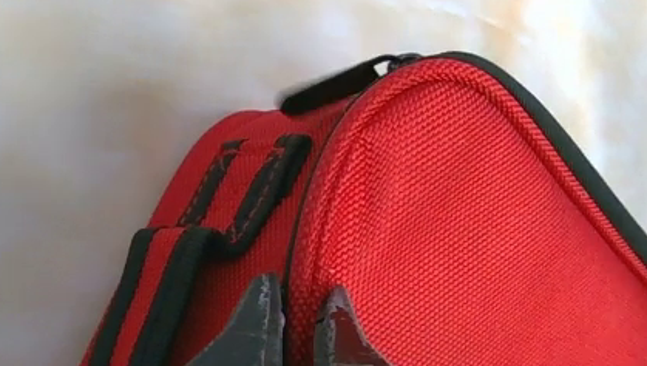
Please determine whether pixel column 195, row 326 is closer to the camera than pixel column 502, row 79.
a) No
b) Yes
b)

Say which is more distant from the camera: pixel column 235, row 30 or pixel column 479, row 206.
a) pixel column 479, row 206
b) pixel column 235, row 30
b)

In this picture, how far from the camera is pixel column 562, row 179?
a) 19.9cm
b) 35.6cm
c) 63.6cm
a)

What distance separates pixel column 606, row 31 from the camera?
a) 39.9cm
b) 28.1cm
a)

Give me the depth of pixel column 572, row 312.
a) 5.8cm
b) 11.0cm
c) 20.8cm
c)

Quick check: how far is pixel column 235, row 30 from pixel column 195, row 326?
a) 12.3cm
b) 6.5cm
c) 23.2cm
a)

